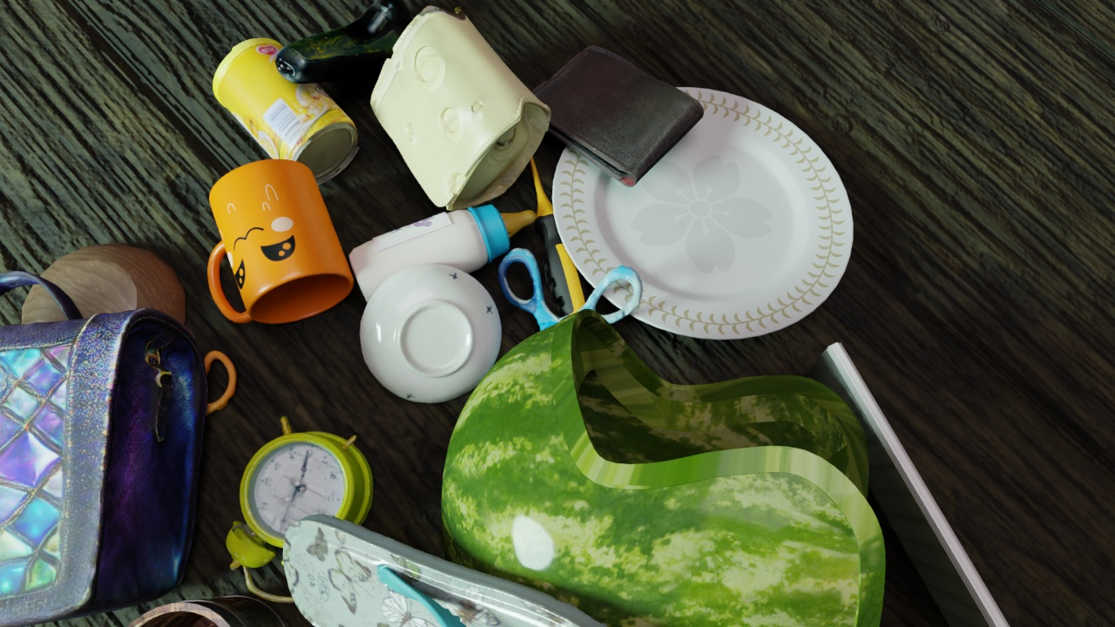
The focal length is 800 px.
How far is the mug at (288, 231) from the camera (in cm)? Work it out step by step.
Endpoints: (279, 159), (279, 323)
Real size ≈ 12.3 cm
Size in the image = 323 - 159 = 164 px
Distance from the camera = focal length · real size / size in the image = 800 · 12.3 / 164 = 60.0 cm
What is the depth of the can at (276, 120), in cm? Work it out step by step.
Endpoints: (229, 51), (342, 170)
Real size ≈ 13.0 cm
Size in the image = √((342 - 229)² + (170 - 51)²) = 164 px
Distance from the camera = focal length · real size / size in the image = 800 · 13.0 / 164 = 63.4 cm
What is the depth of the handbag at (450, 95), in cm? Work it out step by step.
Endpoints: (394, 43), (516, 180)
Real size ≈ 14.1 cm
Size in the image = √((516 - 394)² + (180 - 43)²) = 183 px
Distance from the camera = focal length · real size / size in the image = 800 · 14.1 / 183 = 61.6 cm
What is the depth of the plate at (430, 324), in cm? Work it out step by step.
Endpoints: (359, 332), (501, 332)
Real size ≈ 10.3 cm
Size in the image = 501 - 359 = 142 px
Distance from the camera = focal length · real size / size in the image = 800 · 10.3 / 142 = 58.0 cm
